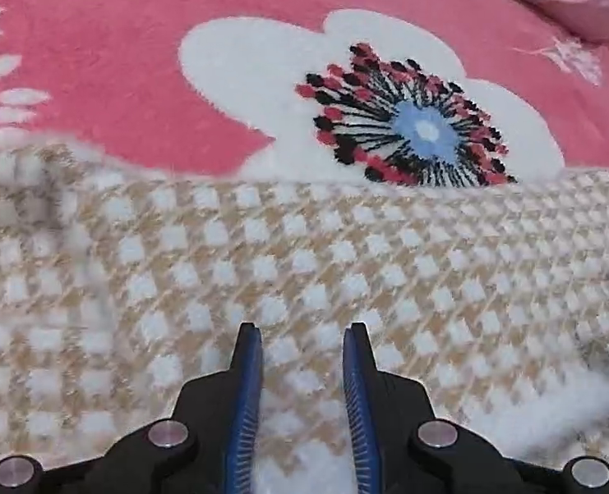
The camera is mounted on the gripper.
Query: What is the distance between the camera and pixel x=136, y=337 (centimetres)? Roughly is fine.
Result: 11
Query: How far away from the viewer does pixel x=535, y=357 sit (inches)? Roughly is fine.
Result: 6
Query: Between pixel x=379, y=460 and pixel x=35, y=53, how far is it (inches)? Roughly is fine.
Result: 8
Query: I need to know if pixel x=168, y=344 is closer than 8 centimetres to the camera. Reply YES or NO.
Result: NO
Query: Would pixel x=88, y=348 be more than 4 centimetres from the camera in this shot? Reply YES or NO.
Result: YES
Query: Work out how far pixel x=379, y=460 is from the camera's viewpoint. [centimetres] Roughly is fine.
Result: 8
